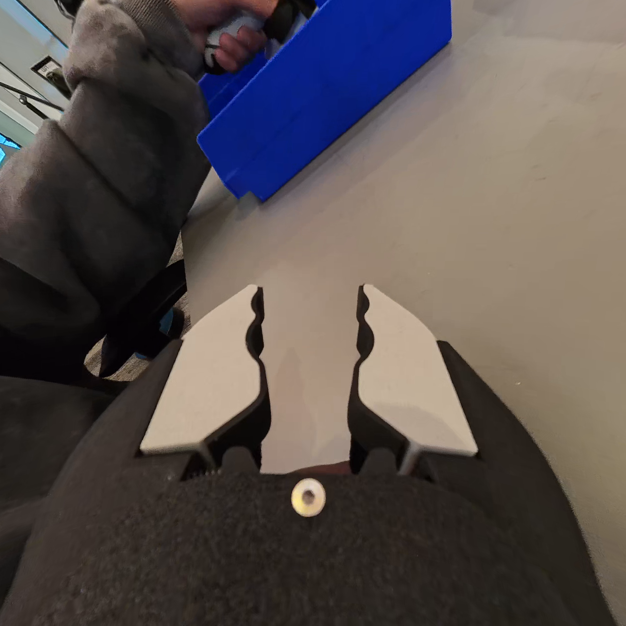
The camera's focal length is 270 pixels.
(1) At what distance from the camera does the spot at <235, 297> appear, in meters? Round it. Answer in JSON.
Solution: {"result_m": 0.11}
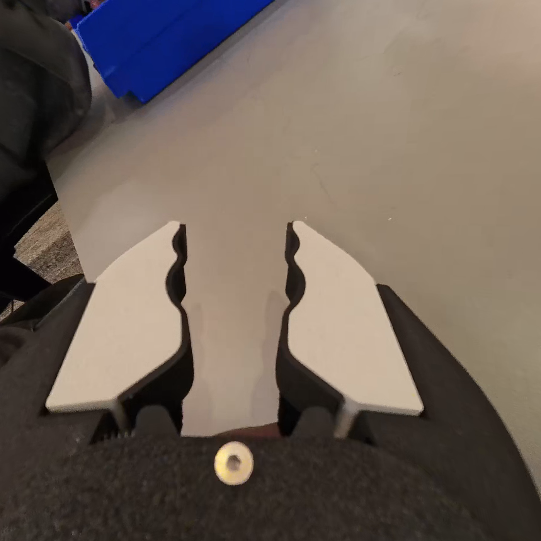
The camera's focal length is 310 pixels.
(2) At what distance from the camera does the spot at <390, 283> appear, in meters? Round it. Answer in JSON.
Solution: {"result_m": 0.19}
